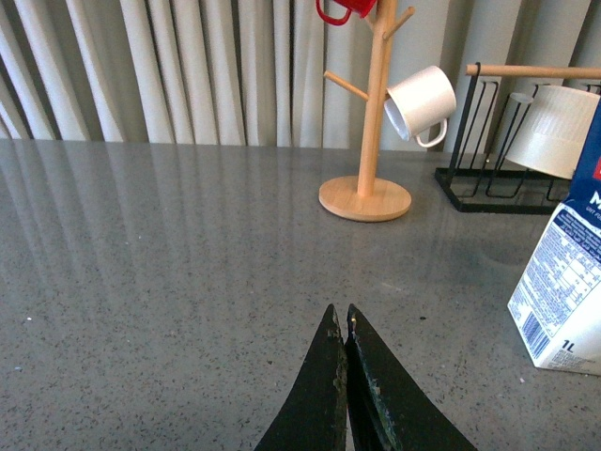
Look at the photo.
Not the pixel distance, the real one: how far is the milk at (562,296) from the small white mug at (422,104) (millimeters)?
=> 265 millimeters
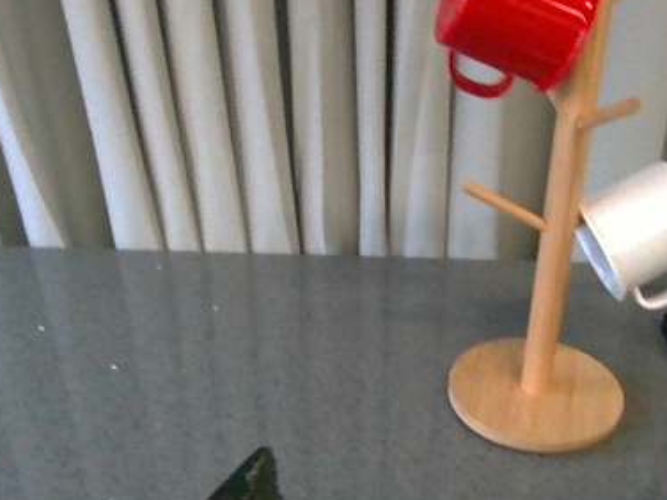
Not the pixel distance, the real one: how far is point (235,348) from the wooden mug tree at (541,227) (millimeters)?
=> 270 millimeters
